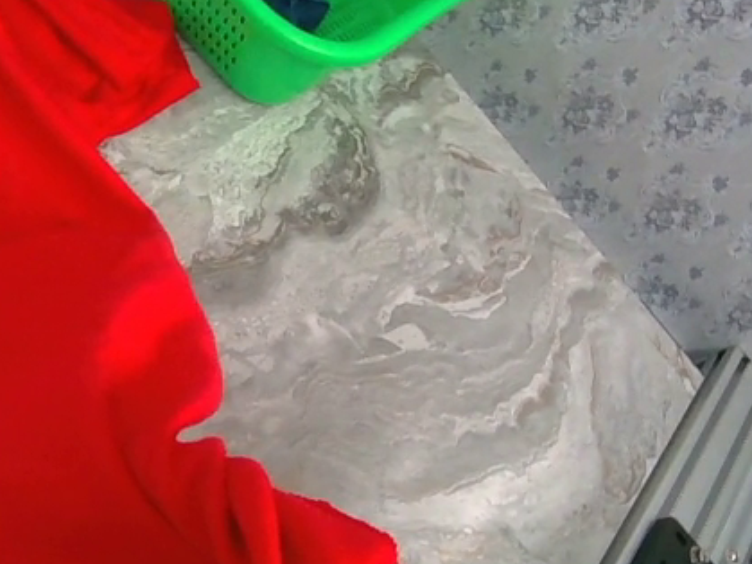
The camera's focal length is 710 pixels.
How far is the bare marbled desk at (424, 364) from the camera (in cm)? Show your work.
Real size ≈ 41.5 cm
Endpoints: (195, 95), (595, 563)
Size in the image = √((595 − 195)² + (563 − 95)²) = 616 px
Depth = focal length × real size ÷ size in the image = 710 × 41.5 ÷ 616 = 47.8 cm
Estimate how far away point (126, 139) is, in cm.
43.8
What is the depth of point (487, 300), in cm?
52.0
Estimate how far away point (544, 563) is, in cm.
45.4
